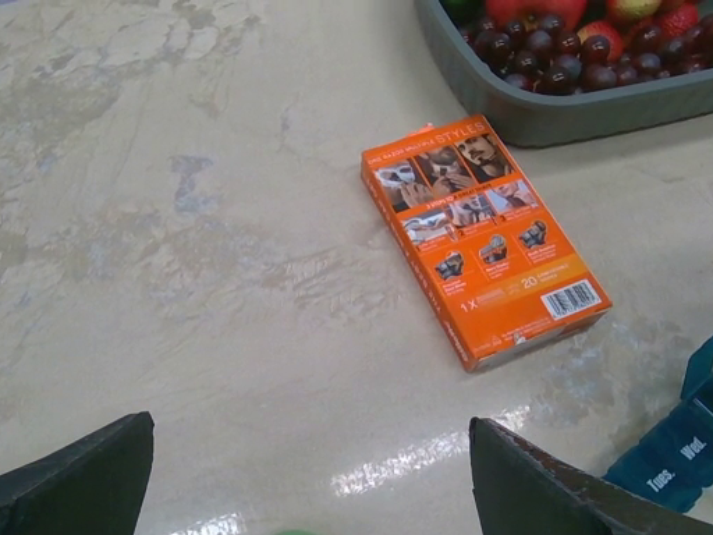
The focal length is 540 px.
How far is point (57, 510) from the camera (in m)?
0.097
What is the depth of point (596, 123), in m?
0.393
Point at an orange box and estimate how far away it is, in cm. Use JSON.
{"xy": [504, 279], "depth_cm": 34.7}
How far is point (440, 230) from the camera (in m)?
0.362
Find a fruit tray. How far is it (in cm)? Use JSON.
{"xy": [529, 119], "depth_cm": 37.9}
